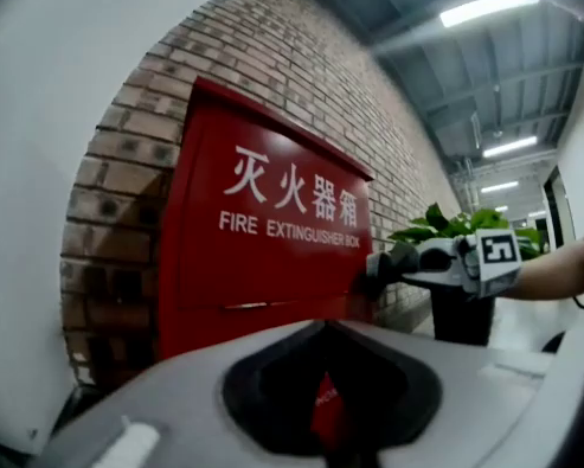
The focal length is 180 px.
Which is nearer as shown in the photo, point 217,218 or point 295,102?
point 217,218

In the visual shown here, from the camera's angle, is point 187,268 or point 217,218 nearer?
point 187,268

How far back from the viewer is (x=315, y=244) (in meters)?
0.245

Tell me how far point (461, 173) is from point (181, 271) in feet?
15.872

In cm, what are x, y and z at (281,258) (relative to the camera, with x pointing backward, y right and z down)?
(-21.1, -1.3, 3.0)

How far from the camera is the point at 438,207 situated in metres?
0.448

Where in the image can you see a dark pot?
(460,319)

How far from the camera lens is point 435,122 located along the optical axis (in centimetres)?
199.2

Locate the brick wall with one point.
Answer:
(115, 187)

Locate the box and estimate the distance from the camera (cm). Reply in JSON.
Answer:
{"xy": [268, 247], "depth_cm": 20.3}

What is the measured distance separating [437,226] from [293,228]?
569 millimetres

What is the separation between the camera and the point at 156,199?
0.989ft

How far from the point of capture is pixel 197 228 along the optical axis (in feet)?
0.537

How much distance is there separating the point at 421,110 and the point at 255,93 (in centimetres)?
301.3

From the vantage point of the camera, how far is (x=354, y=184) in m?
0.324

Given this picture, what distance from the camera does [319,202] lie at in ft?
0.850

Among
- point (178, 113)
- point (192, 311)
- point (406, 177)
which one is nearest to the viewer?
point (192, 311)

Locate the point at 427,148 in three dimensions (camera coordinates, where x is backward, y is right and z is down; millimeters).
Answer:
(-1841, 1773, -1162)

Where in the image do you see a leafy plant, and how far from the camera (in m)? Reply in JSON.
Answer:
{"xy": [467, 225], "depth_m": 0.395}

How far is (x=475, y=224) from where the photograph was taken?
0.380 m

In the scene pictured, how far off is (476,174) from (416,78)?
289.0cm
